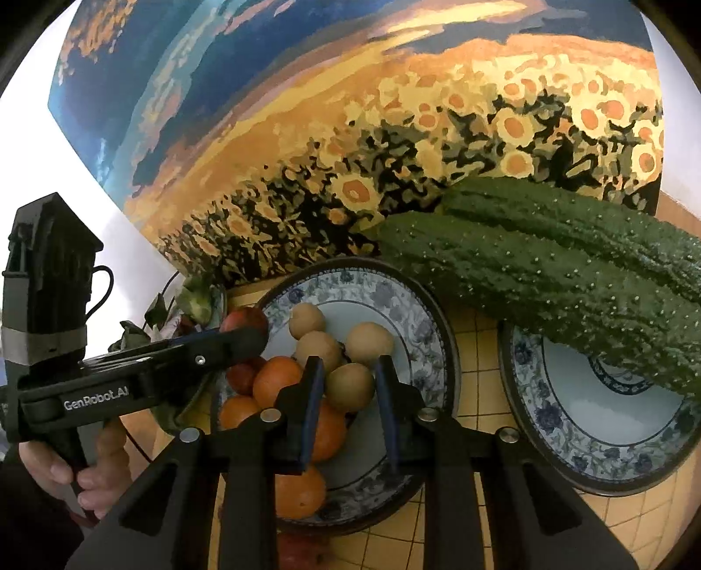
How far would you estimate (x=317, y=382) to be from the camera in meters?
0.099

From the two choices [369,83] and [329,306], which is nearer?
[369,83]

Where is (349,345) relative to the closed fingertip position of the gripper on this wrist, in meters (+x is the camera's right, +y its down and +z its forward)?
(-0.002, -0.009, 0.010)

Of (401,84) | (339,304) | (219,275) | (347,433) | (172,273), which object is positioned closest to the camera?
(401,84)

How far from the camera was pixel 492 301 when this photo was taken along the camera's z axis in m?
0.090

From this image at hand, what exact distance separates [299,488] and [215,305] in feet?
0.759

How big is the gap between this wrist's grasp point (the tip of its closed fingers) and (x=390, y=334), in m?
0.028

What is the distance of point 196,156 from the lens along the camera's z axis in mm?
158

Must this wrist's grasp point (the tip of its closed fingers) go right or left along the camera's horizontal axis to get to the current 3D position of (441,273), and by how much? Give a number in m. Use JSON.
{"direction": "right", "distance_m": 0.035}

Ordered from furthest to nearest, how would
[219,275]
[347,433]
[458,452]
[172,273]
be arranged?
[172,273] → [219,275] → [347,433] → [458,452]

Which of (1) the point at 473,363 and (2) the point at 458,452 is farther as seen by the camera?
(1) the point at 473,363

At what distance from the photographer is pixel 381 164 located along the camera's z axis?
142mm

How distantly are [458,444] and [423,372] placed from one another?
0.062 m

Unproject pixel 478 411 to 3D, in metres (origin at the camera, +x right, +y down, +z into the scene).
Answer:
(0.060, 0.055, 0.108)

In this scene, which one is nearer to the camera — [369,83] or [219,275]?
[369,83]

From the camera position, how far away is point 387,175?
0.147 m

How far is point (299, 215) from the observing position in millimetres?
188

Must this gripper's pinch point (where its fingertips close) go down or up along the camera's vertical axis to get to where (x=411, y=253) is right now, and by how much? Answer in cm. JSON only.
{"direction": "up", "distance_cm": 5.4}

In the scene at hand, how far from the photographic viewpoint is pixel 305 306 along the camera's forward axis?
168mm

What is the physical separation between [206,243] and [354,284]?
168 millimetres

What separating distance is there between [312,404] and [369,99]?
14.1 centimetres

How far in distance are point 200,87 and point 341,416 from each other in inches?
8.28

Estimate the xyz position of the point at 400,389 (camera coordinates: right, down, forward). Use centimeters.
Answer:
(1.8, 3.4, 9.2)

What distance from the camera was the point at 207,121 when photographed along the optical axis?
5.24 inches

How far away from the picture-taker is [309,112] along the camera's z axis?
12.3cm

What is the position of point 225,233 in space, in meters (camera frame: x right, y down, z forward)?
(-0.114, -0.055, 0.222)

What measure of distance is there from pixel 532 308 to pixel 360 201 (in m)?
0.123
